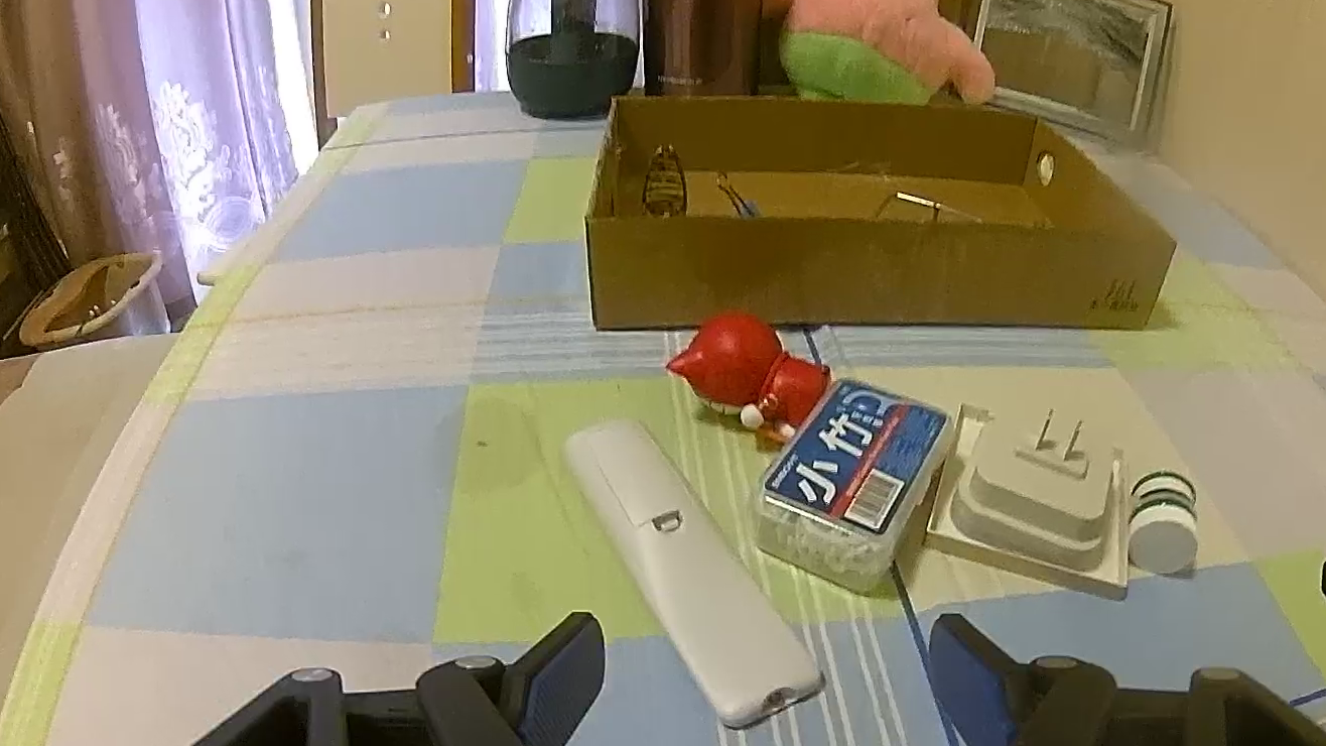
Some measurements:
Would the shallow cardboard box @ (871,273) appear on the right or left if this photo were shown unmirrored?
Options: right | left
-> right
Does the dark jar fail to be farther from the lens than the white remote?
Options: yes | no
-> no
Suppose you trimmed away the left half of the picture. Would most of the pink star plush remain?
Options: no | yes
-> yes
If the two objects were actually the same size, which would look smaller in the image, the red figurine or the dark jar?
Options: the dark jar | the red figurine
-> the dark jar
